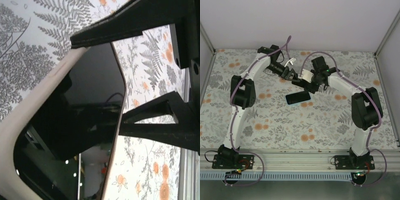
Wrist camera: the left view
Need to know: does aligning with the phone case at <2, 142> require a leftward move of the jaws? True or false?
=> True
